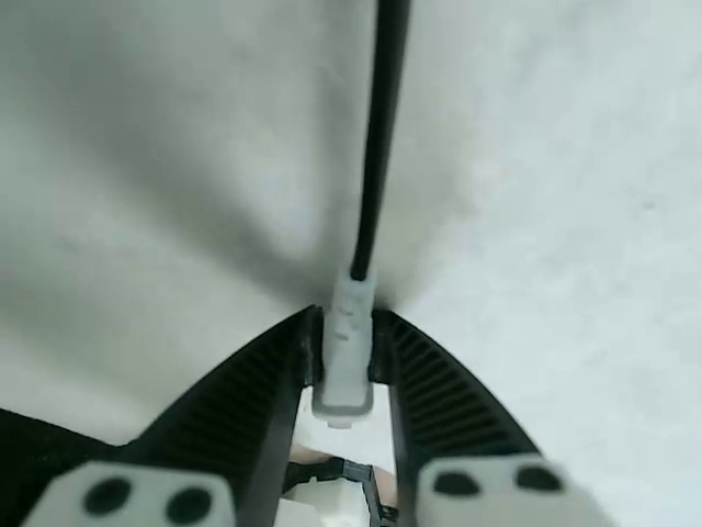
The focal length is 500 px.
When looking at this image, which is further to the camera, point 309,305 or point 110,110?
point 309,305

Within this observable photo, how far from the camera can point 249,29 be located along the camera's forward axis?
0.073 m

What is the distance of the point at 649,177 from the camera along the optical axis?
0.267 feet

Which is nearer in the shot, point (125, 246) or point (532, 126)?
point (532, 126)

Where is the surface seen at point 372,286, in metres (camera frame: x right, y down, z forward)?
(0.006, 0.006, 0.110)

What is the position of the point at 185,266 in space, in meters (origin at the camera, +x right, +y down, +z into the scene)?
(-0.038, 0.002, 0.118)

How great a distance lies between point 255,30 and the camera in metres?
0.073

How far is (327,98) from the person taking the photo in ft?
0.261

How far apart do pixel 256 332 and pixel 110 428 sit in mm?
118

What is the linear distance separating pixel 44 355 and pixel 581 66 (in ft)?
0.572

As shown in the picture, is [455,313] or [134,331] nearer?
[455,313]

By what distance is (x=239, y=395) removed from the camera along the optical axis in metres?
0.099

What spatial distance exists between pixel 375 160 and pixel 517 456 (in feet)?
0.178

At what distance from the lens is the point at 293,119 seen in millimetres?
83

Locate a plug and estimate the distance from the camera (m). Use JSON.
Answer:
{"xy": [346, 368], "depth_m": 0.116}

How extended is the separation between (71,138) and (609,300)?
0.367 feet

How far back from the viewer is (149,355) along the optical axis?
0.154m

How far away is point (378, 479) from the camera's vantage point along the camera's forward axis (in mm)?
217
